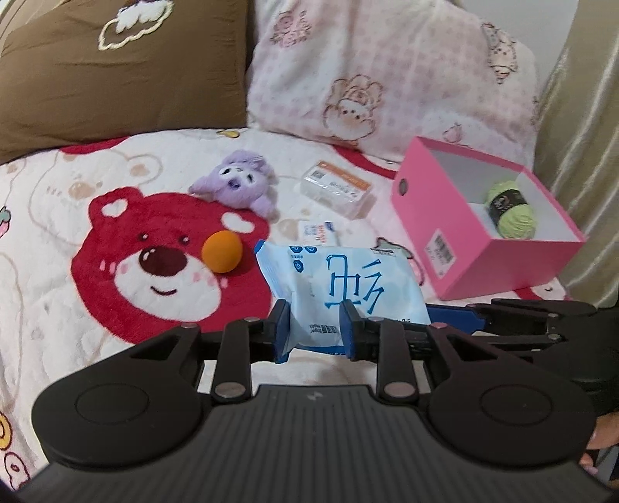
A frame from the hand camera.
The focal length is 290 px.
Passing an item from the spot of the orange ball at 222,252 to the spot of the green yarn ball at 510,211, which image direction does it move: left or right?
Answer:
right
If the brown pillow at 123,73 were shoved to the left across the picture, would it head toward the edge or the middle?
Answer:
the edge
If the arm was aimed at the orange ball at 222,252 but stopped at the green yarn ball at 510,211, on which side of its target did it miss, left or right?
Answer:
right
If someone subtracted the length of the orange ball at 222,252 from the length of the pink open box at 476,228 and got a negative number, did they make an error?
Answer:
yes
